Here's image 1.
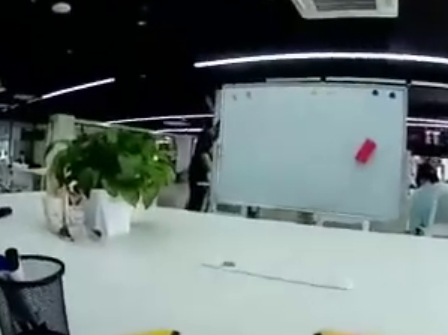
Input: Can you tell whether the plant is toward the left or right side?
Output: left
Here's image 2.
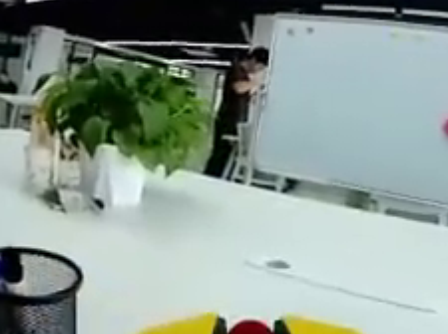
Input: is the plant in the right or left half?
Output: left
